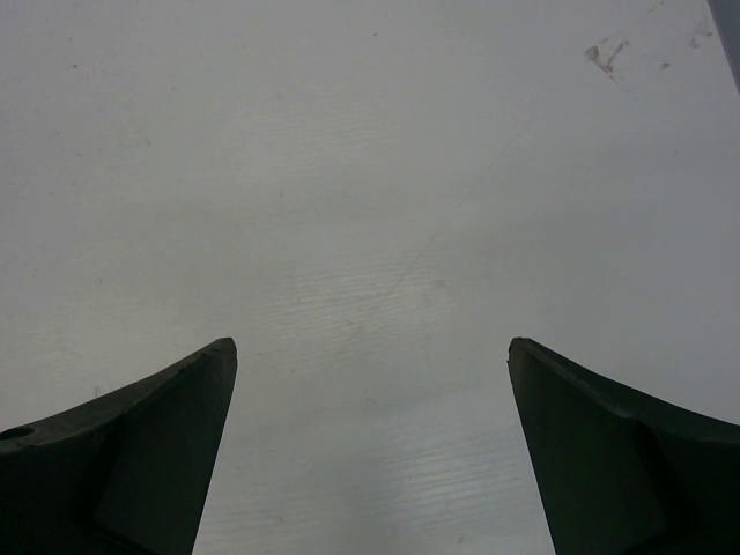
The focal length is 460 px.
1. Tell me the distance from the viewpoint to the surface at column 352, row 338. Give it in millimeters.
About 275 millimeters.
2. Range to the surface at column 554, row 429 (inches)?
About 4.5 inches.
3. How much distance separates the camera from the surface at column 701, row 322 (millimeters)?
About 288 millimeters.
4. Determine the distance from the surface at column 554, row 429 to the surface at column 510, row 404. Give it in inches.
About 6.6 inches.
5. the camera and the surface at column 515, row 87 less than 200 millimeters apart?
No.
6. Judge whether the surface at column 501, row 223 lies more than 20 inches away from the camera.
No.
